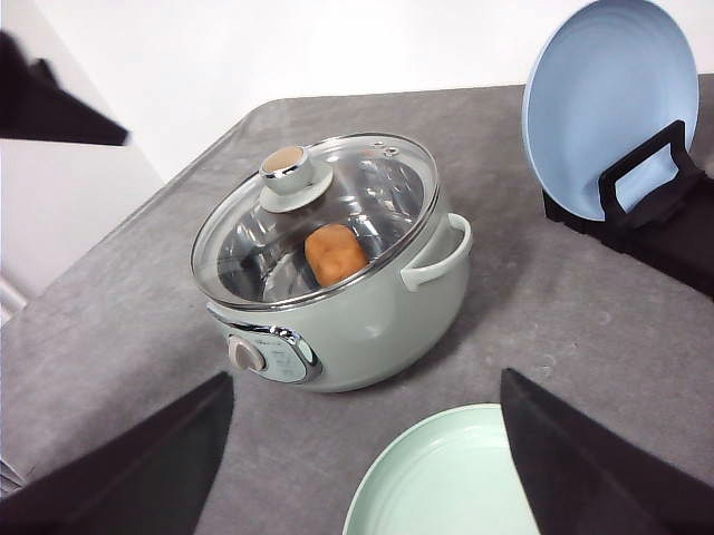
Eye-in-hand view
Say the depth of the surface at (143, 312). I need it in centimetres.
68.1 cm
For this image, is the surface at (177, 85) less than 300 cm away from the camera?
yes
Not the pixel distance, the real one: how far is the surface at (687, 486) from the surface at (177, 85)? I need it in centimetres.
135.6 cm
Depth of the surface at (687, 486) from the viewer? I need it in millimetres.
75 mm
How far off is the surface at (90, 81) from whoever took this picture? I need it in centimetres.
144.5 cm
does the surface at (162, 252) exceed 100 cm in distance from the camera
no
